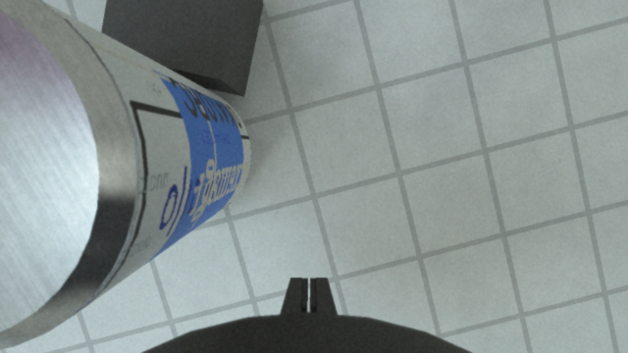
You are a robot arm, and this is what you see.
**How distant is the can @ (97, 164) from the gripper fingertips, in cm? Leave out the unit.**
10

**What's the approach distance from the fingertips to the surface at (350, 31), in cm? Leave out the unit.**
5

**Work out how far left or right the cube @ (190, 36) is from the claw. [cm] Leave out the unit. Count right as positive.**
-4

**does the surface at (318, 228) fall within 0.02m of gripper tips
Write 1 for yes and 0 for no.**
0

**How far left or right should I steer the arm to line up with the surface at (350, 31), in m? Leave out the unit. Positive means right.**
0.02

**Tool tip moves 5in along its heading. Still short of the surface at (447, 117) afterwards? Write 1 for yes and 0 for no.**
0

